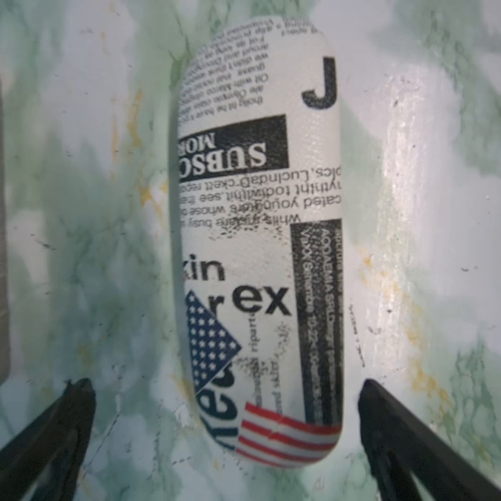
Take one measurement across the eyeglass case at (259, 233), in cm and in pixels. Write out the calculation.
Actual size ≈ 15.2 cm
Opposite edges: (244, 23), (277, 467)
Size in the image = √((277 − 244)² + (467 − 23)²) = 445 px
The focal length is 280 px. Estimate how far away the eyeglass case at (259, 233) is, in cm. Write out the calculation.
Depth = focal length × actual size ÷ size in the image = 280 × 15.2 ÷ 445 = 9.6 cm
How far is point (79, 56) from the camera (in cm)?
13.4
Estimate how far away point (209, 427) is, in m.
0.12
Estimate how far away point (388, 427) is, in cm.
7.4
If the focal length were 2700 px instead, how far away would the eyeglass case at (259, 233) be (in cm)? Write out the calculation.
Depth = focal length × actual size ÷ size in the image = 2700 × 15.2 ÷ 445 = 92.2 cm
